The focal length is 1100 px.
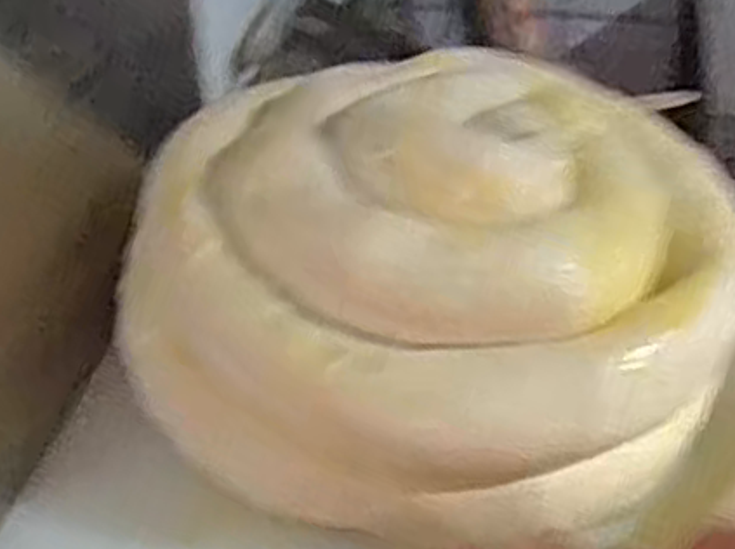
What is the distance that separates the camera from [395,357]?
0.546m

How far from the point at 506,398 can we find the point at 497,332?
1.30 inches

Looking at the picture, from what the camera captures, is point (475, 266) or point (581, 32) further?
point (581, 32)

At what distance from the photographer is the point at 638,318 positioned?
0.569 meters

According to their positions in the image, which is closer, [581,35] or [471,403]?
[471,403]

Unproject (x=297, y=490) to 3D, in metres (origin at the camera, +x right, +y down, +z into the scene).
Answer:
(-0.037, 0.114, 0.577)

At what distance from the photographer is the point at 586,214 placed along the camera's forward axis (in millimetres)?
592

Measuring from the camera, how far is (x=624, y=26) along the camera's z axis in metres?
1.440

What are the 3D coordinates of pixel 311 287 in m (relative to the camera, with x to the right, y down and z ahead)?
(-0.028, 0.007, 0.560)

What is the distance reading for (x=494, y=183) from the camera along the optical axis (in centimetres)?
57.2

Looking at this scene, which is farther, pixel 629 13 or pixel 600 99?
pixel 629 13

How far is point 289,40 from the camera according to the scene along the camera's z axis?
3.620 ft

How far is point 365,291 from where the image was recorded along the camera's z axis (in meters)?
0.553

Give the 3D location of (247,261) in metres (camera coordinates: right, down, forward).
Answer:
(-0.063, -0.007, 0.579)

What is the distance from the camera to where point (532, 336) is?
548 millimetres

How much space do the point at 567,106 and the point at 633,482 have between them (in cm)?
22.2

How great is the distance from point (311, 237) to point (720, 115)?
0.602 meters

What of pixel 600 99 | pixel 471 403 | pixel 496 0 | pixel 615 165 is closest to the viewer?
pixel 471 403

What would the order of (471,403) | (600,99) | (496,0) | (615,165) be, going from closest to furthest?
1. (471,403)
2. (615,165)
3. (600,99)
4. (496,0)

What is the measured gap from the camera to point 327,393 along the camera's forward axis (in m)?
0.548

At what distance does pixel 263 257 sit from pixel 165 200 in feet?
0.323

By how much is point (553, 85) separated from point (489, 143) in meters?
0.111
